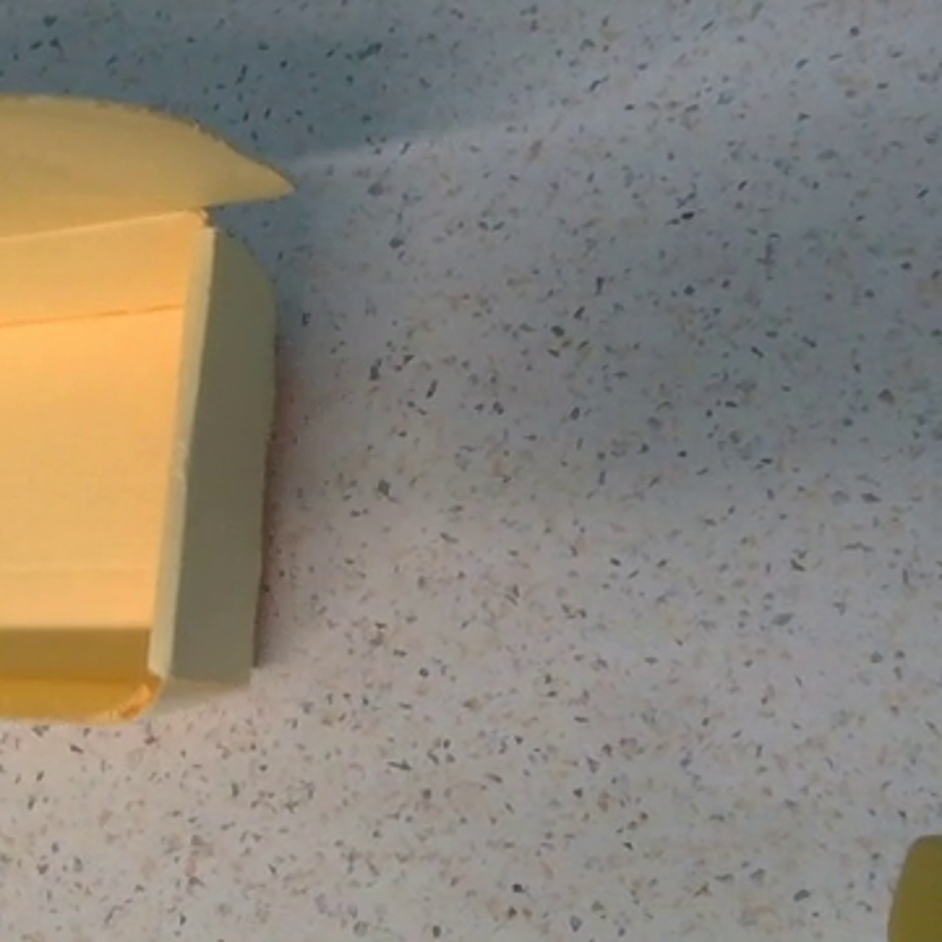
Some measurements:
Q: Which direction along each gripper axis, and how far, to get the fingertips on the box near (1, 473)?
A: left by 10.4 cm, then down by 4.4 cm, then forward by 19.0 cm
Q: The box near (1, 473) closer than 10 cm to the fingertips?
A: no
